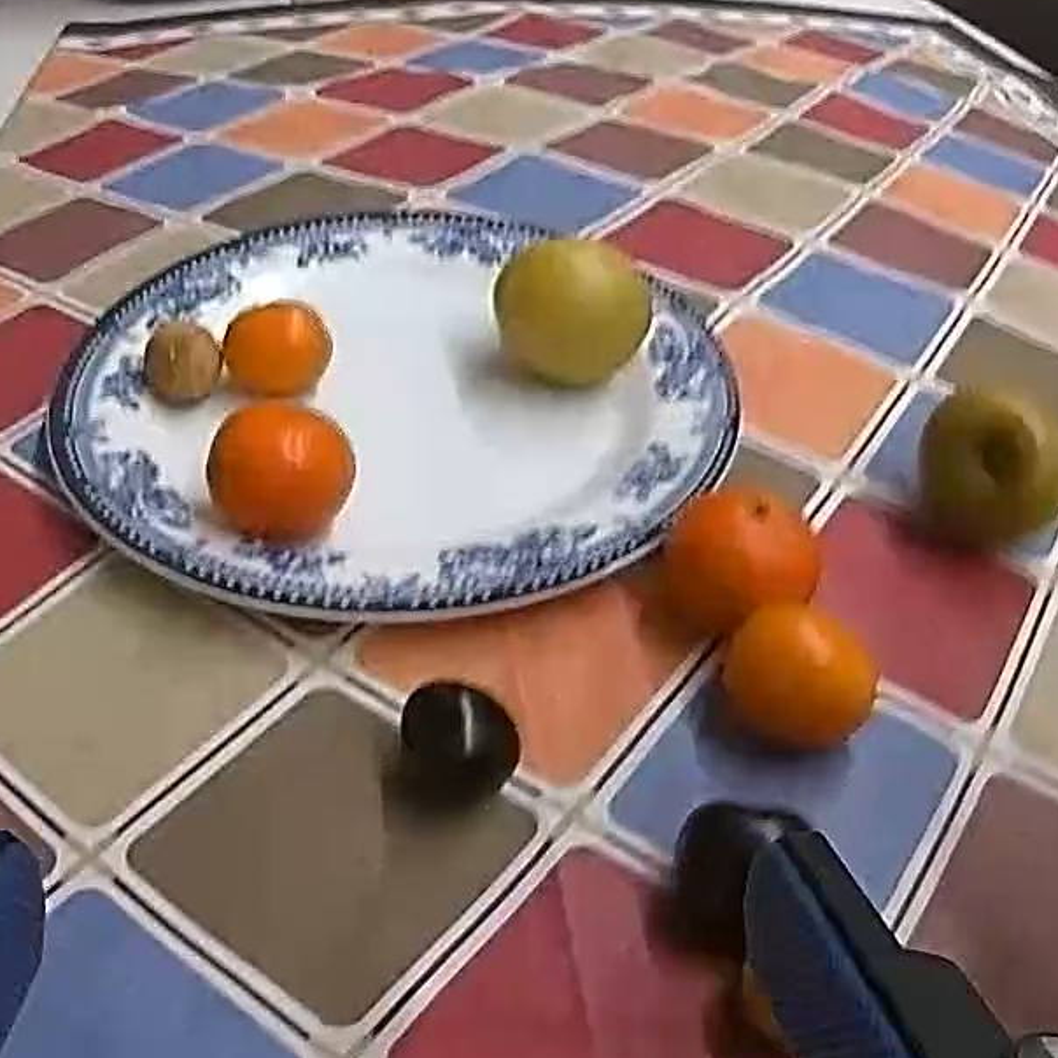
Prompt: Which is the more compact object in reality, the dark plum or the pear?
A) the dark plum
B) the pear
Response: A)

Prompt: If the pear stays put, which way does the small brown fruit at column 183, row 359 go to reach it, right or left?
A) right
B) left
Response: A)

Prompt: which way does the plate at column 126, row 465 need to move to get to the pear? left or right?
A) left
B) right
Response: B)

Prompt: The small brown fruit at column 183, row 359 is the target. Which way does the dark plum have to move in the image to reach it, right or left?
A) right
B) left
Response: B)

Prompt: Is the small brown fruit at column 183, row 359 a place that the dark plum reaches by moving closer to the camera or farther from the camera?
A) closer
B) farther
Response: B)

